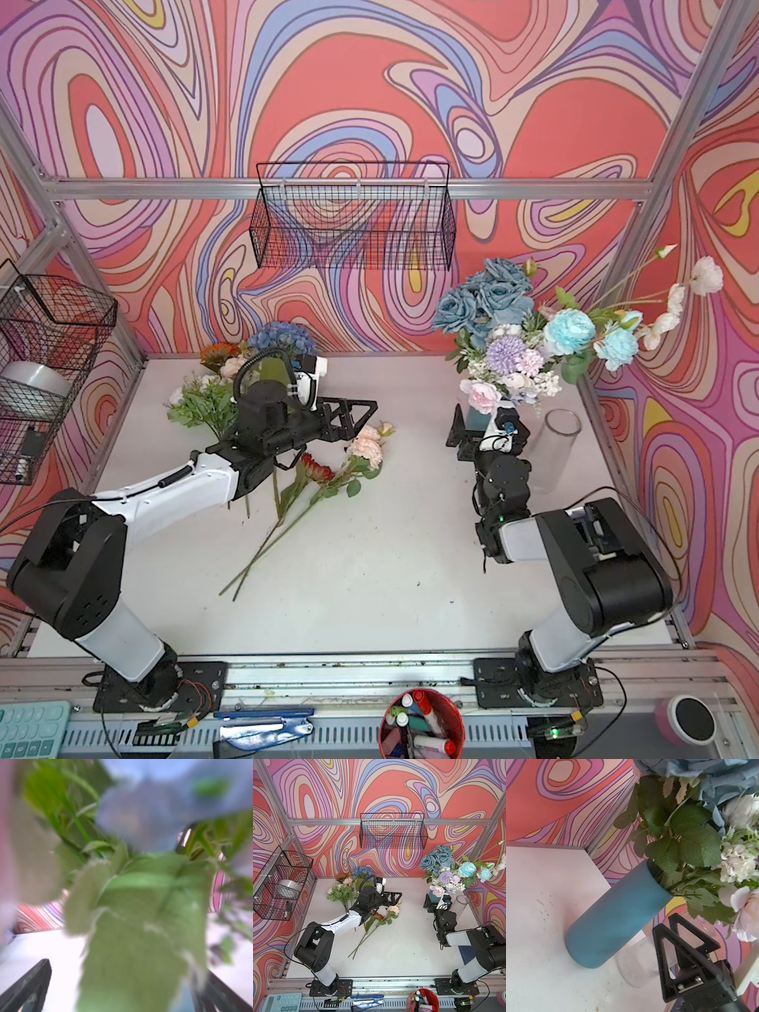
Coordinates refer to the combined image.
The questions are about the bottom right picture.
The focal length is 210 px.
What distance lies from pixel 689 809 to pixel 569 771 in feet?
1.172

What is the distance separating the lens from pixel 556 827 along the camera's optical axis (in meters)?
0.587

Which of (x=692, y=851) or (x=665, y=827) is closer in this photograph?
(x=692, y=851)

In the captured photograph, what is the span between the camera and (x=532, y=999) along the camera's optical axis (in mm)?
286

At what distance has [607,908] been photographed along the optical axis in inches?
13.93

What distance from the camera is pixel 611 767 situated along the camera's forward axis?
0.582 m

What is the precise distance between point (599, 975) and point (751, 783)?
363 millimetres

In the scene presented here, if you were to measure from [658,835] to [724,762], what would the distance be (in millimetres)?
103

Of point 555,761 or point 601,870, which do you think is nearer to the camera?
point 555,761

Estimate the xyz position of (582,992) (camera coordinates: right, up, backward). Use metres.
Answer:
(-0.091, -0.180, -0.360)

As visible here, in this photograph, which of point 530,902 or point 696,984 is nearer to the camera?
point 696,984

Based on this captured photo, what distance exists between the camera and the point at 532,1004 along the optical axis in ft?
0.923

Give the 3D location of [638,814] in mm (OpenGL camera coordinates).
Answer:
(4, 86, -291)

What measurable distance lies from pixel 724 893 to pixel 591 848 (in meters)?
0.583

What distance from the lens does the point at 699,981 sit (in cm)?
24.2

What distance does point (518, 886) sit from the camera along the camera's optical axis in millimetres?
401

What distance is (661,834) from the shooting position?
0.937 ft
